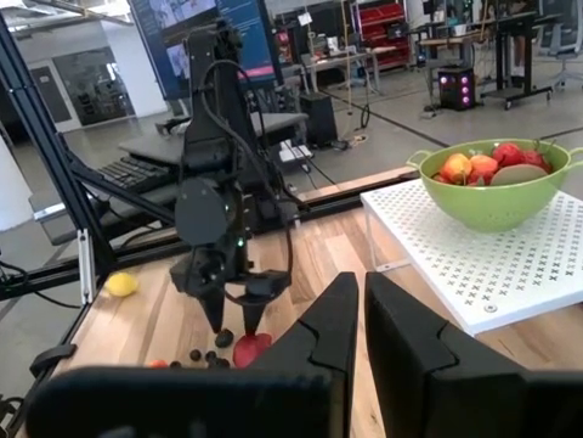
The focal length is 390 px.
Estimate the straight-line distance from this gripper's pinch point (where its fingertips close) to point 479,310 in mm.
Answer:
255

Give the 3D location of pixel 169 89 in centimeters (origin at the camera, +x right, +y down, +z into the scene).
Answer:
(-42.3, -45.2, 142.4)

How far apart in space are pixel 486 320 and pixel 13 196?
14.886ft

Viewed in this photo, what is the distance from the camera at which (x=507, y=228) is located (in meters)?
0.400

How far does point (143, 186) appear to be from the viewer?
1122mm

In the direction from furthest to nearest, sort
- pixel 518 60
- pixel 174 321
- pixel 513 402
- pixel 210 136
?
pixel 518 60, pixel 174 321, pixel 210 136, pixel 513 402

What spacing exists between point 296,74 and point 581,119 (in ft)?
9.656

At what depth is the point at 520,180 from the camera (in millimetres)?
376

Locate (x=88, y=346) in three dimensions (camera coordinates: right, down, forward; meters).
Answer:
(-0.318, 0.199, 0.646)

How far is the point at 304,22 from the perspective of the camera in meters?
4.456

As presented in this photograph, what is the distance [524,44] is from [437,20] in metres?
1.245

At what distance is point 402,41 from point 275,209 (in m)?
5.012

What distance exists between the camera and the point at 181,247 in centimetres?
87.6

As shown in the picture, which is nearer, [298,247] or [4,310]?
[298,247]

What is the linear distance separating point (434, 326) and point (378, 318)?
0.056 feet

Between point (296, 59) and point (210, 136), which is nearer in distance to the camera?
point (210, 136)

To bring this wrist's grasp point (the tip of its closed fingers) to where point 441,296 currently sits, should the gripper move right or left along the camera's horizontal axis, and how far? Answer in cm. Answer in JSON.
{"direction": "right", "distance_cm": 11.7}

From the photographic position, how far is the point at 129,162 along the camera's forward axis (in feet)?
4.473

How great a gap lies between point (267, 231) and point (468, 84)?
4.016m

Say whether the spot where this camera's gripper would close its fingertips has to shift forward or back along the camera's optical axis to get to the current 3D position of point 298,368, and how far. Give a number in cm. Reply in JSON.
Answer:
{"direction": "back", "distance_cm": 4.9}

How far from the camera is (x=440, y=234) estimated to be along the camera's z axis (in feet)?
1.425

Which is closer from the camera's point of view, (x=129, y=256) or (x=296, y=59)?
(x=129, y=256)

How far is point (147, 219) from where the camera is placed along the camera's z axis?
101.0 centimetres

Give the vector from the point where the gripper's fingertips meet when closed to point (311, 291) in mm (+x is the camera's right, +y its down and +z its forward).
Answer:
(14, 98, 533)

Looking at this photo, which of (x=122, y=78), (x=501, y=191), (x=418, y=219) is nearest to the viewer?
(x=501, y=191)

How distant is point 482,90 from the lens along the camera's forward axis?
4.275 meters

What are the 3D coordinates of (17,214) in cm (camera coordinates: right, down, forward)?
(-257.7, -3.9, 394.7)
